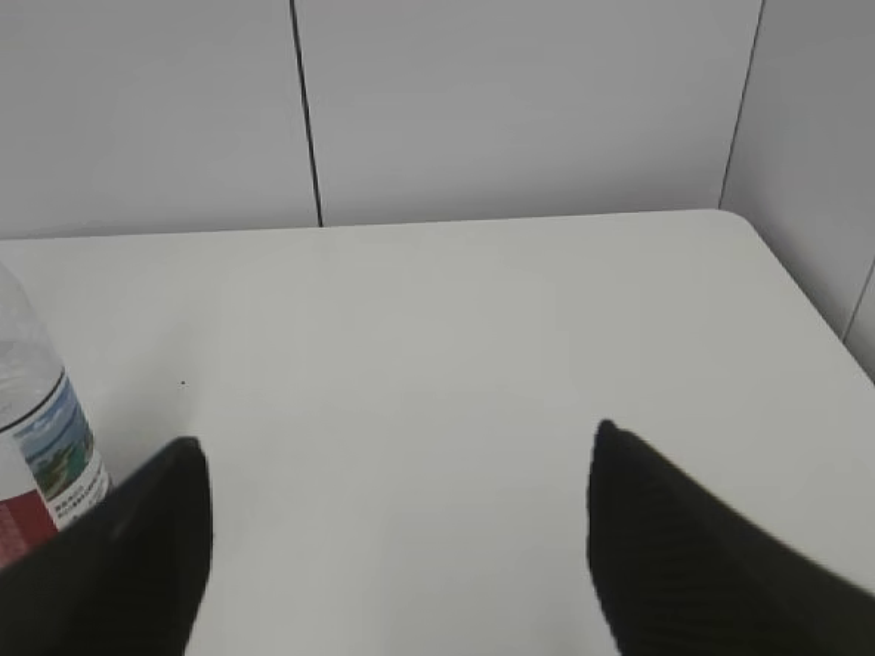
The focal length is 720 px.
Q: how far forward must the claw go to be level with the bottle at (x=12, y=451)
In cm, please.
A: Around 15.7 cm.
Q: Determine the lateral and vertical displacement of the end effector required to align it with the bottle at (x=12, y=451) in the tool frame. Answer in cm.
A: Left: 15.6 cm and down: 9.7 cm.
